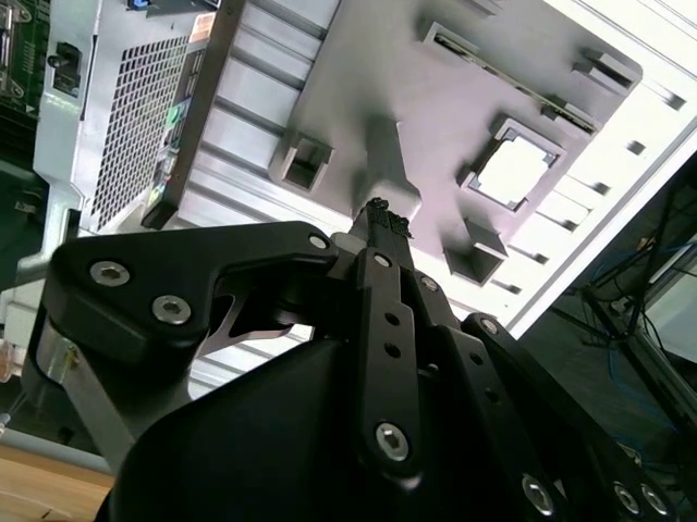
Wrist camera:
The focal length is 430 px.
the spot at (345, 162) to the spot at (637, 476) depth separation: 0.272 metres
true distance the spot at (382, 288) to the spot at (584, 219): 0.343 metres
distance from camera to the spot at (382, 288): 0.108 metres
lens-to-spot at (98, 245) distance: 0.078 metres
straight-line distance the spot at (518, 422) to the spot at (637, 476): 0.029 metres
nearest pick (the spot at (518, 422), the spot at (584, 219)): The spot at (518, 422)
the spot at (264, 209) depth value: 0.387 metres
